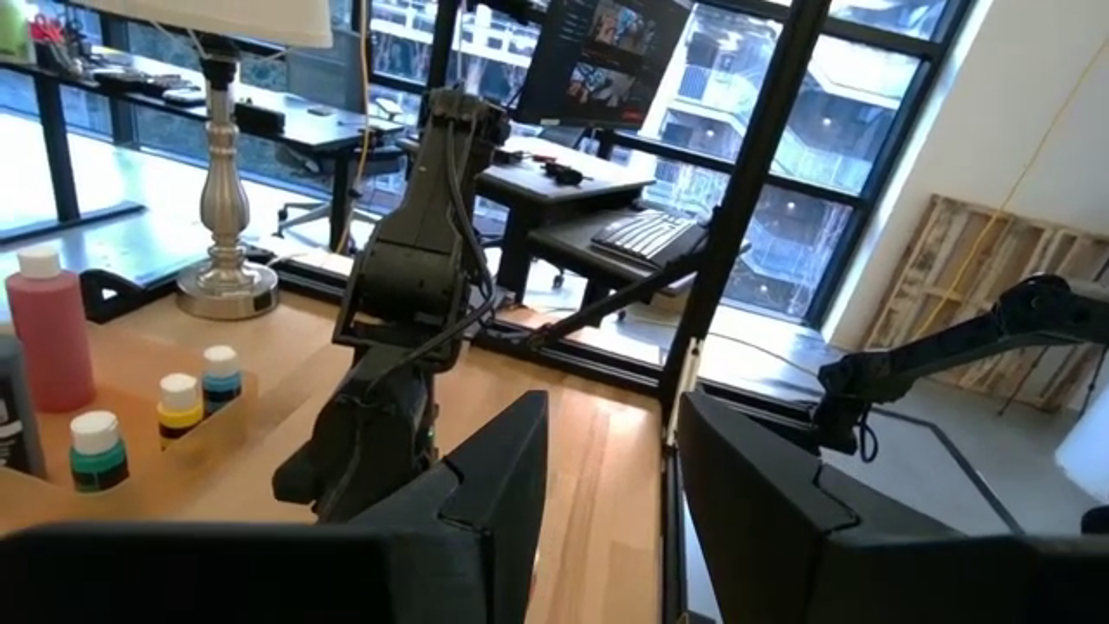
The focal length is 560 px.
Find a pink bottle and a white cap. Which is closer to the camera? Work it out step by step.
Pink bottle: pixel (44, 286), depth: about 49.8 cm
White cap: pixel (94, 427), depth: about 41.6 cm
Compare the depths: 41.6 < 49.8
Closer: white cap
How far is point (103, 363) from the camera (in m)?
0.607
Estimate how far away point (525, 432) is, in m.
0.084
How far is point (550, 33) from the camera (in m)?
1.091
